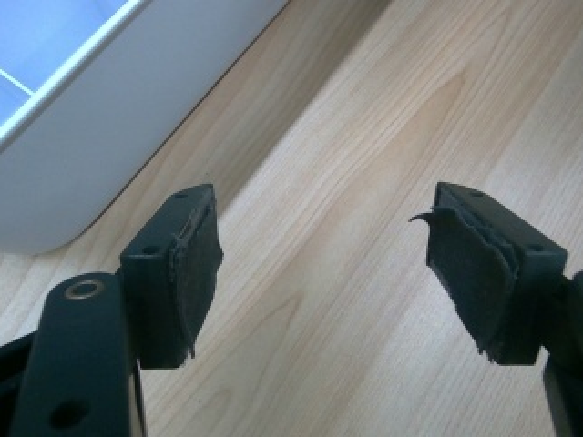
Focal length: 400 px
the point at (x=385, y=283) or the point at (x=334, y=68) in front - the point at (x=385, y=283)
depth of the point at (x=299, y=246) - 18 cm
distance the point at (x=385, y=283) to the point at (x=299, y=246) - 4 cm
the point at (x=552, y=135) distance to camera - 20 cm
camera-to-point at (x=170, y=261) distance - 8 cm
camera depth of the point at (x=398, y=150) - 19 cm
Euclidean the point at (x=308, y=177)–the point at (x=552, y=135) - 13 cm
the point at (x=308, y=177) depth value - 19 cm
